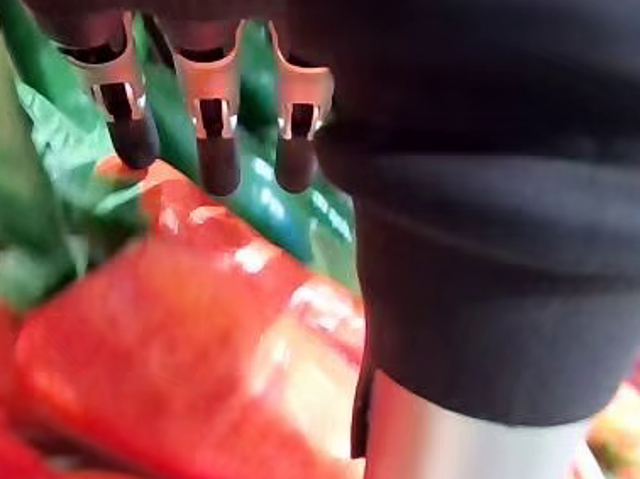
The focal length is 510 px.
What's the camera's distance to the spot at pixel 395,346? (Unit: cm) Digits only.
6.1
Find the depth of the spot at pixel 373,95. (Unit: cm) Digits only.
5.0
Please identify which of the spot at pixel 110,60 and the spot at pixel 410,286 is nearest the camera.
spot at pixel 410,286
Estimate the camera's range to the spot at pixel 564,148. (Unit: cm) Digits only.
4.7
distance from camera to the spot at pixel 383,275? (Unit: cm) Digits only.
5.9
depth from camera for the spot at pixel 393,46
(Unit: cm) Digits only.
4.7
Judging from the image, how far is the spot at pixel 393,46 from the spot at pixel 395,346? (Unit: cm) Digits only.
3.4
